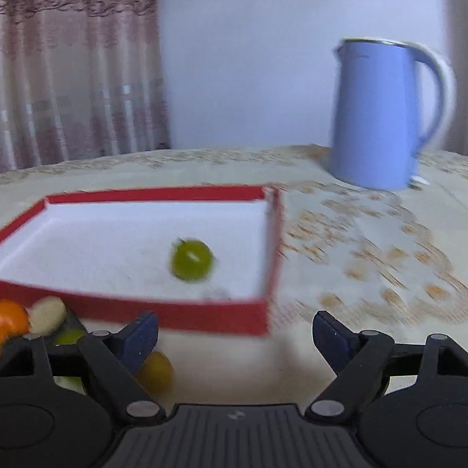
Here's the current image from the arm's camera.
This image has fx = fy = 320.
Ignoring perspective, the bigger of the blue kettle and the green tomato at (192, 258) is the blue kettle.
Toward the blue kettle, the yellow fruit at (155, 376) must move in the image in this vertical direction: up.
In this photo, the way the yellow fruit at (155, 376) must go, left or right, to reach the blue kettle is right.
